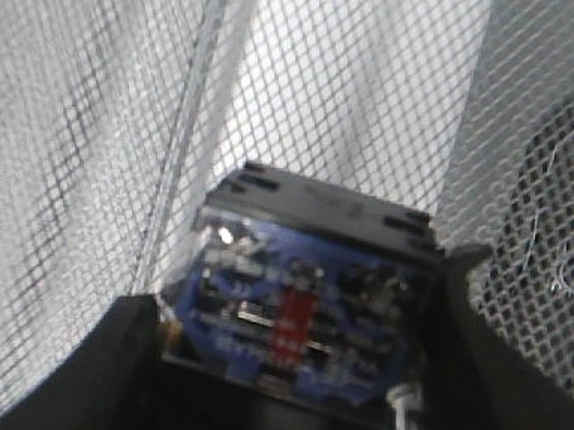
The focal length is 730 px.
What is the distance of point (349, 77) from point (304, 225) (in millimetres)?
176

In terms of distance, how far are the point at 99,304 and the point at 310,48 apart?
0.127m

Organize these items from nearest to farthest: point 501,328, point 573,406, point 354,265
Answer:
point 573,406 < point 354,265 < point 501,328

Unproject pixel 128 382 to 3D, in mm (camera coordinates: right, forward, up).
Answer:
(-20, 96, -21)

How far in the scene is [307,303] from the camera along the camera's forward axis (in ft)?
0.357

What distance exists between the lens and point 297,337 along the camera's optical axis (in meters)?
0.109

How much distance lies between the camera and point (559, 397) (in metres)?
0.087

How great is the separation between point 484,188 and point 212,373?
0.612 feet

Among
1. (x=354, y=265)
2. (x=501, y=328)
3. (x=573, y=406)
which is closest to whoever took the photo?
(x=573, y=406)

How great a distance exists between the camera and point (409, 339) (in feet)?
0.362

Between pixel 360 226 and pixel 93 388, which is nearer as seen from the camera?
pixel 93 388

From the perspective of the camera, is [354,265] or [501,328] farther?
[501,328]

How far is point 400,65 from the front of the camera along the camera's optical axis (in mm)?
274

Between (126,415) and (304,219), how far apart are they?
37 mm

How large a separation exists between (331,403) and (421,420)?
0.049ft

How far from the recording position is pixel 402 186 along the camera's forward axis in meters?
0.275

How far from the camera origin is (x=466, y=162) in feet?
0.899

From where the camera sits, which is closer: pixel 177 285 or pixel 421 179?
pixel 177 285

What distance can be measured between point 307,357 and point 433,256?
2.5 centimetres

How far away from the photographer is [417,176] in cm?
27.5

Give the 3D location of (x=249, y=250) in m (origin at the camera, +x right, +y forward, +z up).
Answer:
(-0.006, 0.110, -0.005)

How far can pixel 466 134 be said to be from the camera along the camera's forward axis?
27.4 centimetres

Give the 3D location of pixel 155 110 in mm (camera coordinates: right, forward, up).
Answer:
(-51, 280, 40)
